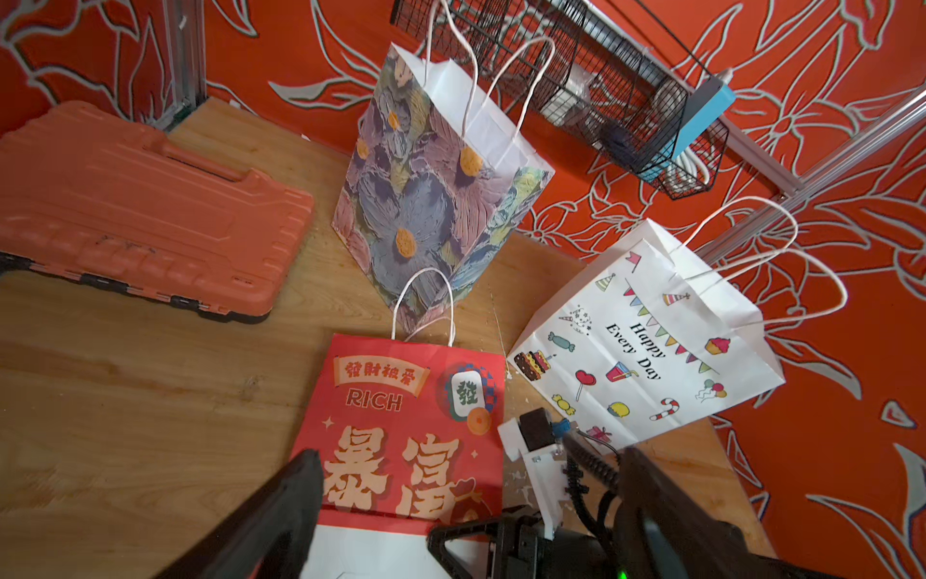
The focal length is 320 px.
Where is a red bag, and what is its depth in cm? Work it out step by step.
Location: (403, 413)
Edges: (305, 413), (503, 417)
Apparent size = √((503 − 305)² + (417 − 413)²) = 198 px
Physical size ≈ 20.5 cm
Distance = focal length × physical size ÷ apparent size = 320 × 20.5 ÷ 198 = 33.1 cm
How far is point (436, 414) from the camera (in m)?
0.34
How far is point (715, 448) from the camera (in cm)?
66.7
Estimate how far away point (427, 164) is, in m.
0.35
